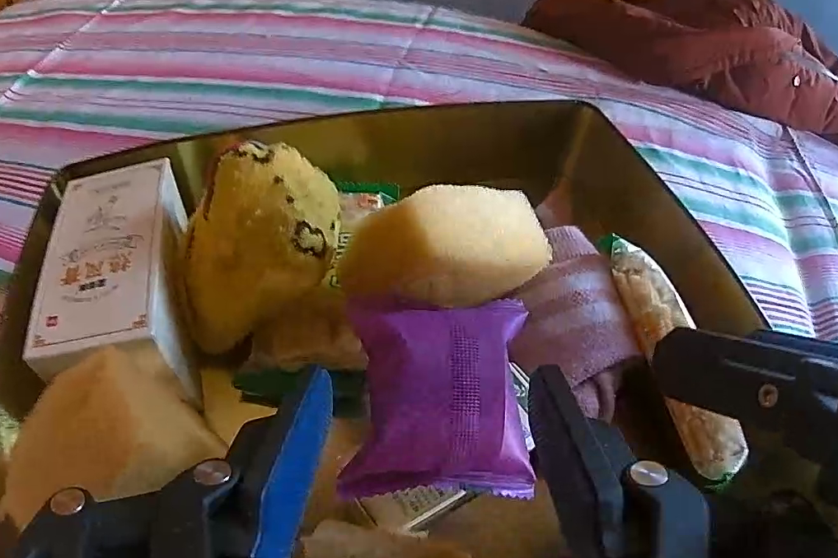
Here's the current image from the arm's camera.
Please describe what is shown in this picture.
A gripper is positioned over an open container holding a purple packet, a white box, yellow soft-looking items, a folded pink striped textile and clear-wrapped snacks.
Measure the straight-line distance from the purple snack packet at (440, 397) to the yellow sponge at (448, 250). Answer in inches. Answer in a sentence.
The straight-line distance between the purple snack packet at (440, 397) and the yellow sponge at (448, 250) is 1.6 inches.
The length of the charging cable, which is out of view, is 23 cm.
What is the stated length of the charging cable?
23 cm
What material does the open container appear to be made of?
Shiny, gold-toned metal
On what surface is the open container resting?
The container is resting on a striped fabric covering.
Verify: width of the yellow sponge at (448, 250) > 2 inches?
no
